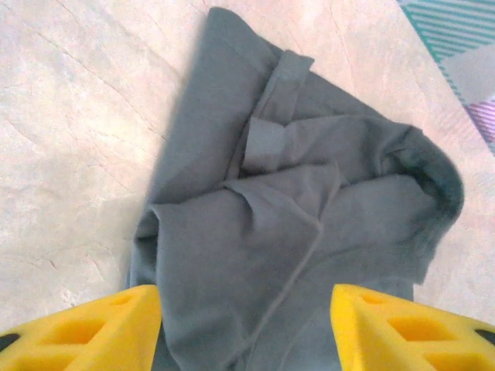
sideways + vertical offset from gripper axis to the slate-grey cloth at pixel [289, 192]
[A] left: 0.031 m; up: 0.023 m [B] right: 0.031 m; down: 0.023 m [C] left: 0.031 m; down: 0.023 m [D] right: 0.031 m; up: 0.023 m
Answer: B
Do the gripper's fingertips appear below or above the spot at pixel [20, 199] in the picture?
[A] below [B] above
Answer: A
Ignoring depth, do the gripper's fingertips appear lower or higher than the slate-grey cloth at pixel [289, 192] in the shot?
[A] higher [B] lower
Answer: B
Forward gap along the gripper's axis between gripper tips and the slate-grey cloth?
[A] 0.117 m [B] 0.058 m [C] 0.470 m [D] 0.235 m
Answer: A
